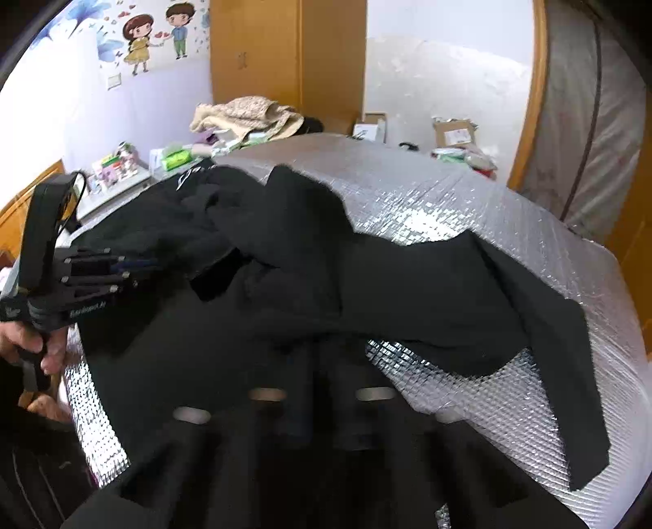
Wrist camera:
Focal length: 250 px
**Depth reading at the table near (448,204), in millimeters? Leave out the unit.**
324

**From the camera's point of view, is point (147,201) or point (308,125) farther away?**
point (308,125)

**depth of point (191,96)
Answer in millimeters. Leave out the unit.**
1114

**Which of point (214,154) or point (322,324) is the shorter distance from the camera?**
point (322,324)

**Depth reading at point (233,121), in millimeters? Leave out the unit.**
803

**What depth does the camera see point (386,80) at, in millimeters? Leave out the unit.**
1077

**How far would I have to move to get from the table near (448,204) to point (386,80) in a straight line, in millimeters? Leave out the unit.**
1289

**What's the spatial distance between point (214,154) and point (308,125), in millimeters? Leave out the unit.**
375

